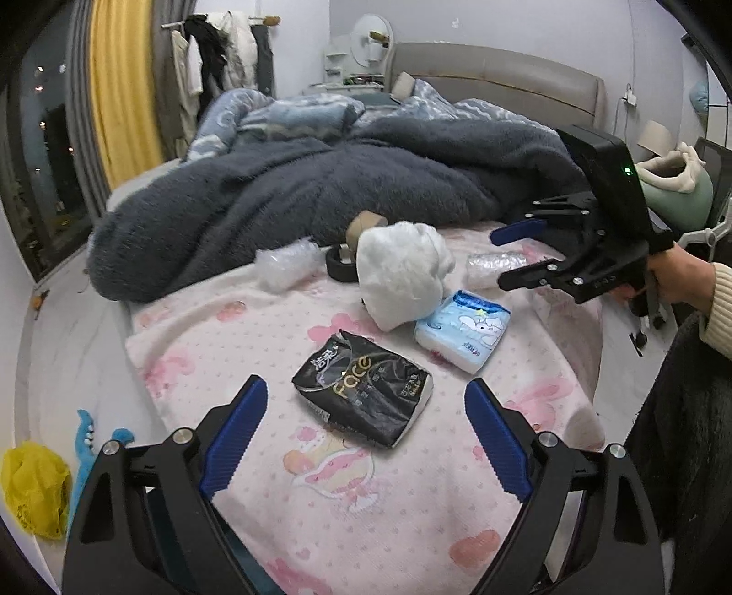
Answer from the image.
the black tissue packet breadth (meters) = 0.08
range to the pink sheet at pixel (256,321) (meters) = 0.22
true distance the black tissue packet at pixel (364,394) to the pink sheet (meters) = 0.12
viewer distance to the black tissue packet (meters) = 0.15
